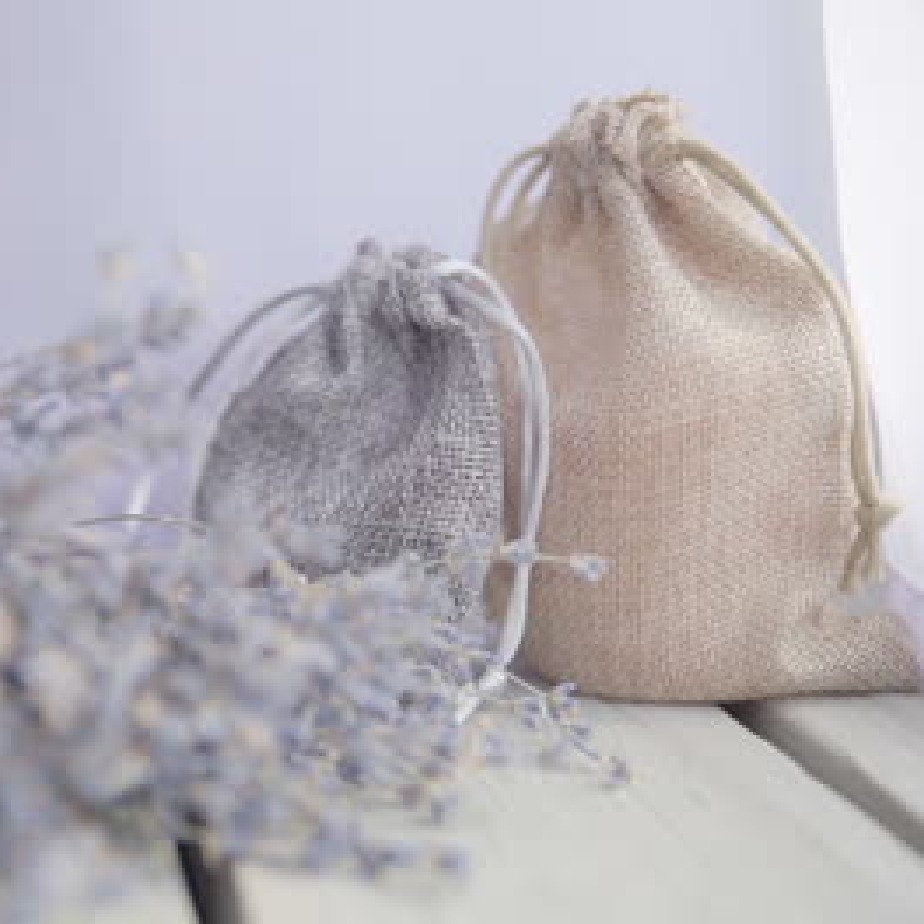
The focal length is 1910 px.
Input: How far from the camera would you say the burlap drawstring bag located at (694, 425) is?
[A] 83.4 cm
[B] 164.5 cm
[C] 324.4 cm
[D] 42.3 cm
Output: [D]
